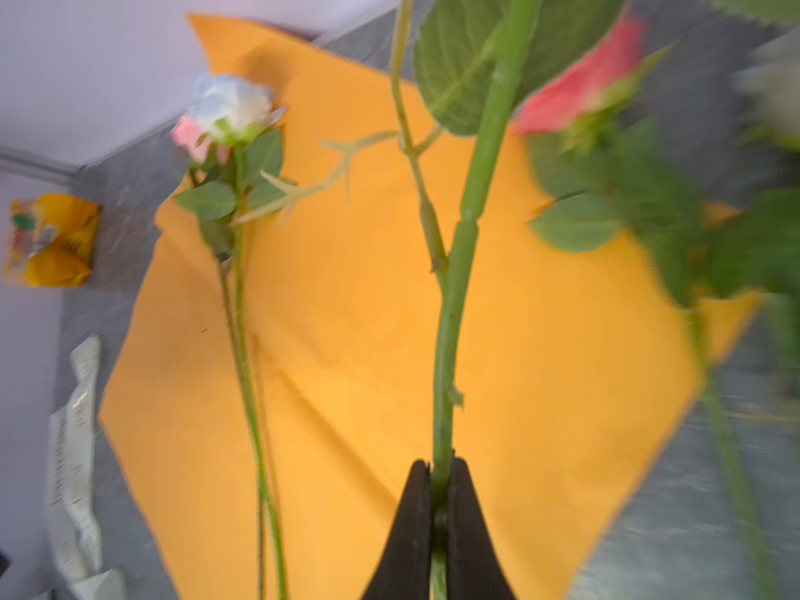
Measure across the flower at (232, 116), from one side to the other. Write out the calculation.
True size: about 6.3 cm
Edges: (223, 144), (246, 80)
Size in pixels = sqrt((246 - 223)^2 + (144 - 80)^2) = 68 px
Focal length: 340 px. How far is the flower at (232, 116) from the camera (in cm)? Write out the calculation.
Depth = focal length * true size / size in pixels = 340 * 6.3 / 68 = 31.5 cm
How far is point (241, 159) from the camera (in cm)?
35.6
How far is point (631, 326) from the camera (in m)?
0.203
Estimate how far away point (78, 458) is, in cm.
49.5
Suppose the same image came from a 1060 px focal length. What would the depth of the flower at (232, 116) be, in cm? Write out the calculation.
Depth = focal length * true size / size in pixels = 1060 * 6.3 / 68 = 98.2 cm
